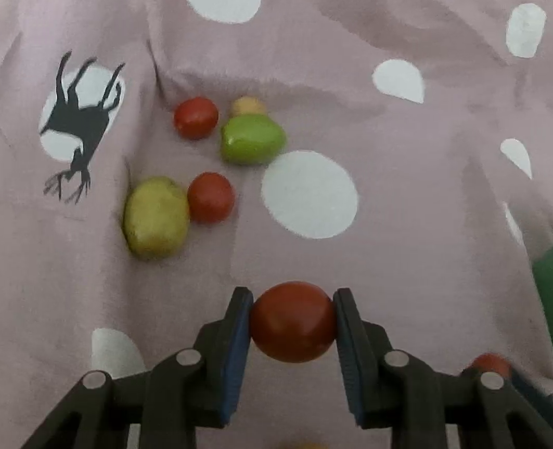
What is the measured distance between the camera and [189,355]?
3.15 inches

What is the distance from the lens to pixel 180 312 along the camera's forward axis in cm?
15.1

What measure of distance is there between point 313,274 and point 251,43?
0.173 metres

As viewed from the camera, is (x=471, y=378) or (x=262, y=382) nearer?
(x=471, y=378)

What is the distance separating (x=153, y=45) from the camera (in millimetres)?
177

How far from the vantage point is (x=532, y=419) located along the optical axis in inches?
1.78

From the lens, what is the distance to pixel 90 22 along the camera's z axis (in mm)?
165

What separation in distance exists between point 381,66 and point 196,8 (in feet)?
0.614

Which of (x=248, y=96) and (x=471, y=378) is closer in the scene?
(x=471, y=378)

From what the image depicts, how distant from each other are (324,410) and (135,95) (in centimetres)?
20.7

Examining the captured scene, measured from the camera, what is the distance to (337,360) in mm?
159

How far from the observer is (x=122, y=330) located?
0.381 ft

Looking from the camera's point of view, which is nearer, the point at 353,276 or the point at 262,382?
the point at 262,382

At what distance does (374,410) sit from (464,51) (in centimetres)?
34.7

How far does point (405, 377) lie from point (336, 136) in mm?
200

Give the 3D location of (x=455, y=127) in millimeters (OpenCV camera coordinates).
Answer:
(169, -93, 259)

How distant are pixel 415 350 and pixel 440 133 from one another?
0.191m

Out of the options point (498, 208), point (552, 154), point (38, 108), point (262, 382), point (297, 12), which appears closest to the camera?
point (262, 382)

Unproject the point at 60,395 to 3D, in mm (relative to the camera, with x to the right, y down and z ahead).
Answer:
(-106, 83, 112)

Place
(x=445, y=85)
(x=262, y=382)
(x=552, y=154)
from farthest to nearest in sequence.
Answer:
(x=552, y=154) → (x=445, y=85) → (x=262, y=382)

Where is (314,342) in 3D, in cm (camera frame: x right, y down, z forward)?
(1.3, 4.0, 10.3)

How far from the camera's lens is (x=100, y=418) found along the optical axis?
0.056 m

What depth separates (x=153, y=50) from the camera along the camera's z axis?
7.02 inches
